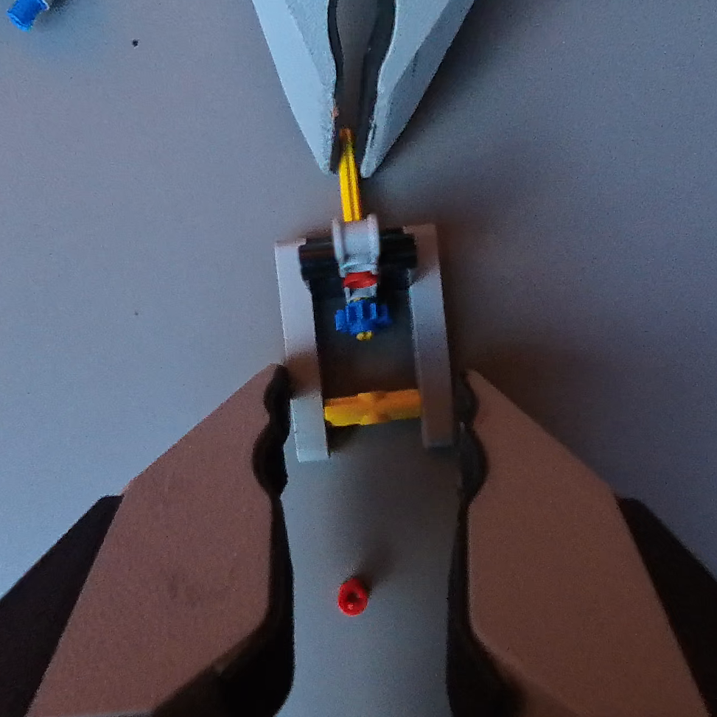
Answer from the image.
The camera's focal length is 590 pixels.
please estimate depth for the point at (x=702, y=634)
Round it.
7 cm
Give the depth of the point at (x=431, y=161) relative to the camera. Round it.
16 cm
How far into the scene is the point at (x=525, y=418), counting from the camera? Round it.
11 cm
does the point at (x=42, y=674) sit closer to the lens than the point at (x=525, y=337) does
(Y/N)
Y
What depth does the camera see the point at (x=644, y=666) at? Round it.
6 cm
